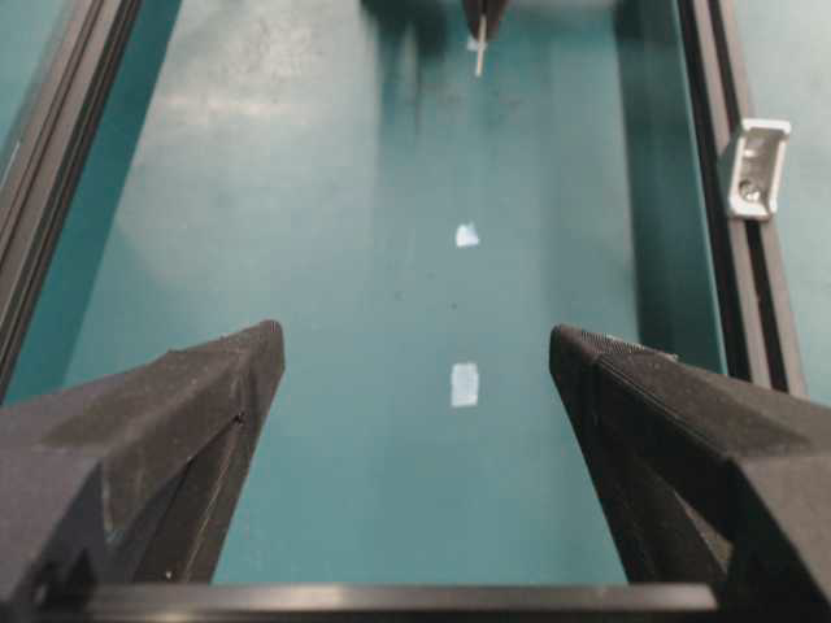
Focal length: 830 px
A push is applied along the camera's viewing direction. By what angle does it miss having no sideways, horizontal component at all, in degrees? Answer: 29°.
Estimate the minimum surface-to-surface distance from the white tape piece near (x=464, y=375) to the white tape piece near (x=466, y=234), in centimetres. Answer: 5.6 cm.
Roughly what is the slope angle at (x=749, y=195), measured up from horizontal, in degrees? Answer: 5°.
